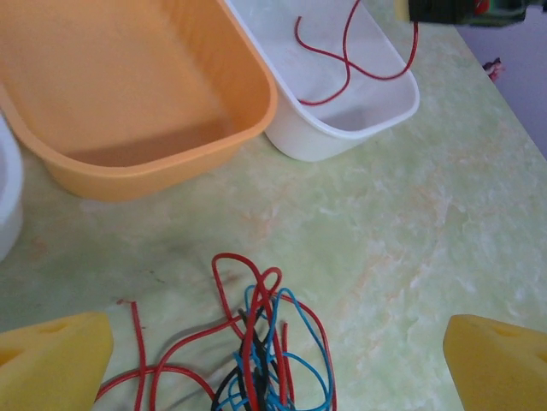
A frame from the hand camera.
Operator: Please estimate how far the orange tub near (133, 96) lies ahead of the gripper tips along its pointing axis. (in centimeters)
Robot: 20.2
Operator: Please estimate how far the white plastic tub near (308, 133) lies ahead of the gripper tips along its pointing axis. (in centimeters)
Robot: 18.8
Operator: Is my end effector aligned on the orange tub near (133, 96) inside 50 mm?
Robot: Nope
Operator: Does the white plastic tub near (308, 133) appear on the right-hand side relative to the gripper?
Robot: Yep
